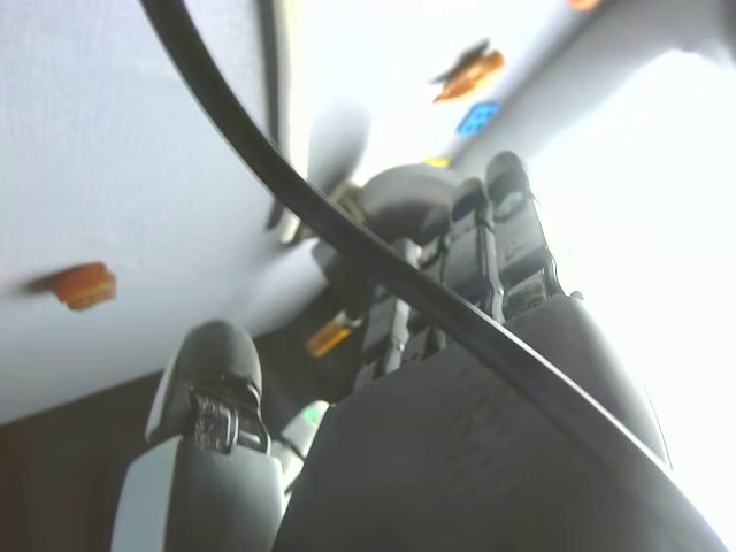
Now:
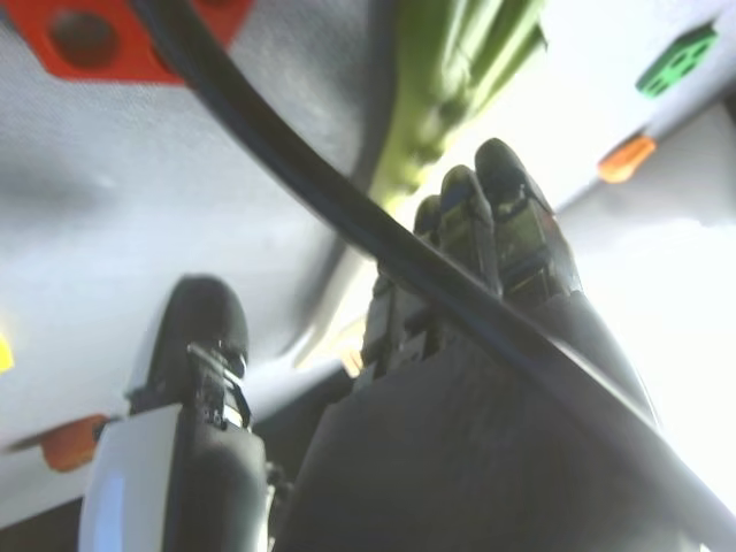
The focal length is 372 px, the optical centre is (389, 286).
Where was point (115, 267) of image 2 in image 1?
[47, 48]
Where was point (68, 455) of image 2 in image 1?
[75, 292]
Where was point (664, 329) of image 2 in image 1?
[653, 186]
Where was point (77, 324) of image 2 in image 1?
[35, 122]
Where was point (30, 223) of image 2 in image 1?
out of view
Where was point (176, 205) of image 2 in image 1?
out of view
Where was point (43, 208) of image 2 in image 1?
out of view
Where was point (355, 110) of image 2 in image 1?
out of view
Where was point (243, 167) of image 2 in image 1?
out of view
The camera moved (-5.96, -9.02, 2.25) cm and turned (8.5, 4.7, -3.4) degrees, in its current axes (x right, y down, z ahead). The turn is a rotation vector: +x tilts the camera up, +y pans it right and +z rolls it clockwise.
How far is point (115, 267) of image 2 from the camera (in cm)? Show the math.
In image 1: (47, 48)
Lens distortion: too large to triangulate
Depth by eye ≈ 15.0 cm
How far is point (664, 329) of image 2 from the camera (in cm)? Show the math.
In image 1: (653, 186)
Lens distortion: small
Without the rotation = (653, 186) rotated by (-8.5, -4.7, 3.4) degrees = (607, 261)
Disparity in y = 261 − 329 = -68 px
Pixels from centre = 261 − 286 = -25 px
Depth = (focal length × move down − pixels from centre × move ahead) ÷ disparity = (372 × (-9.02) − (-25) × 2.25) ÷ (-68) = (-3355.44 − (-56.25)) ÷ (-68) = -3299.19 ÷ (-68) = 48.5 cm
